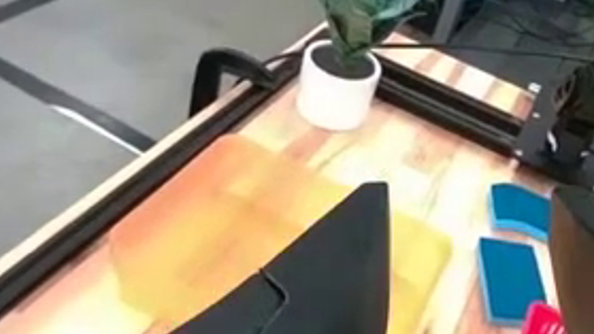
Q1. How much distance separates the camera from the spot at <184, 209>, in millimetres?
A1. Around 692 mm.

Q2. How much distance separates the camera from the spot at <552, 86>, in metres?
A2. Around 0.958 m.

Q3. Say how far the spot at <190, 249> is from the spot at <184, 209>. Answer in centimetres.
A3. Around 3.9 cm.

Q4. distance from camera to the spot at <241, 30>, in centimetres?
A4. Around 258.1 cm.

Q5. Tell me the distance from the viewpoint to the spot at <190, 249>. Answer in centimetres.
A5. Around 68.1 cm.

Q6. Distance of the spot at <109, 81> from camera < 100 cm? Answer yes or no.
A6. No.

